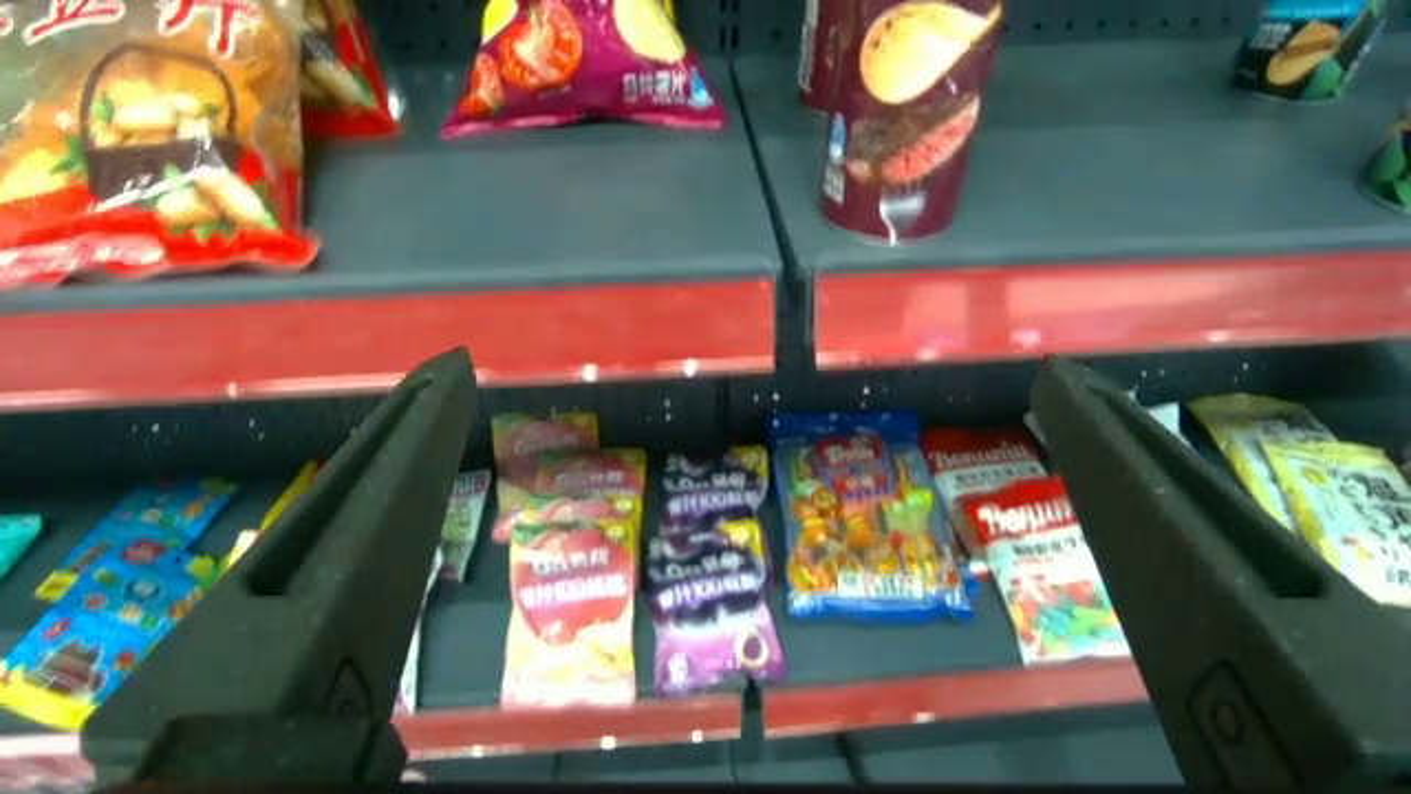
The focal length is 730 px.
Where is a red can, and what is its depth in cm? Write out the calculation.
Location: (918, 62)
Opposite edges: (831, 104), (972, 126)
Size in pixels = sqrt((972 - 831)^2 + (126 - 104)^2) = 143 px
Actual size: about 5.8 cm
Distance = focal length * actual size / size in pixels = 730 * 5.8 / 143 = 29.6 cm
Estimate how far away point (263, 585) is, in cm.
7.9
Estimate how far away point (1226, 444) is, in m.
0.77
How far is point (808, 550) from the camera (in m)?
0.65
